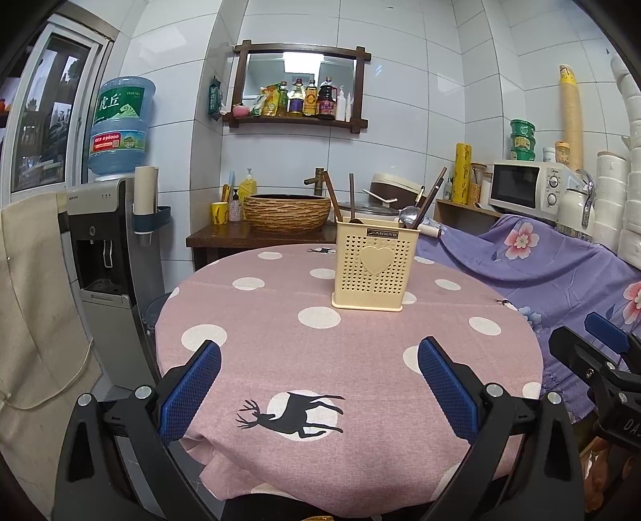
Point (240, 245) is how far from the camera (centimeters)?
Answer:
Roughly 88.7 cm.
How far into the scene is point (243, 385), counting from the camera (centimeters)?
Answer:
Roughly 24.8 cm.
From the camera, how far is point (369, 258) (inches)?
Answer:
Roughly 15.9 in.
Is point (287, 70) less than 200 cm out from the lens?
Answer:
Yes.
